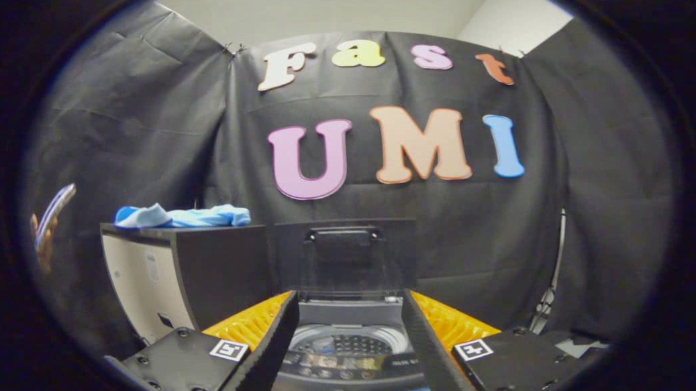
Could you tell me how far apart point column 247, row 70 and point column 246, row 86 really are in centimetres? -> 13.0
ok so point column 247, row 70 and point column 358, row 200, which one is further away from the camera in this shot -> point column 247, row 70
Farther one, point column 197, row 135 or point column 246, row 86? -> point column 246, row 86
